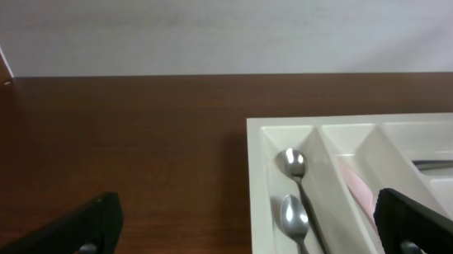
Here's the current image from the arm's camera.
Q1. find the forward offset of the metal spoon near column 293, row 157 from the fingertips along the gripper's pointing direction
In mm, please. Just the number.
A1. 208

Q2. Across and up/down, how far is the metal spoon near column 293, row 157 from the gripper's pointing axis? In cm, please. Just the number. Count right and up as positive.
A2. [+5.4, -13.2]

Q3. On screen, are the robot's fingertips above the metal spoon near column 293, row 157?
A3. no

